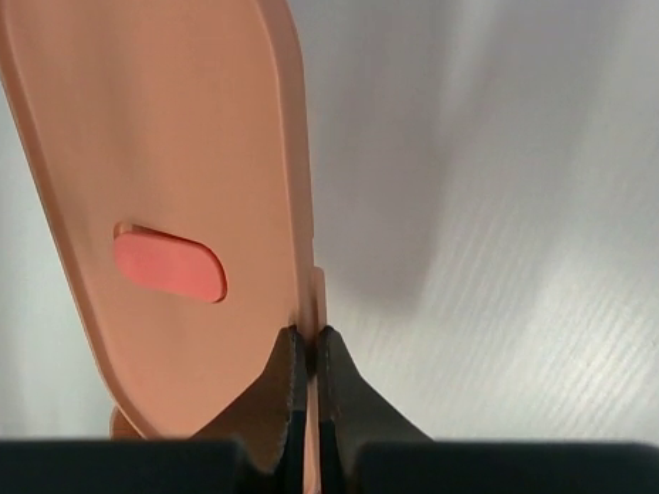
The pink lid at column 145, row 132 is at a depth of 14.2 centimeters.
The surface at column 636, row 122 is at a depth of 18.1 centimeters.
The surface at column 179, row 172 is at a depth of 14.2 centimeters.
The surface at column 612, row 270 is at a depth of 19.6 centimeters.
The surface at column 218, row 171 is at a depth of 13.4 centimeters.
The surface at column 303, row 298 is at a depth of 13.5 centimeters.
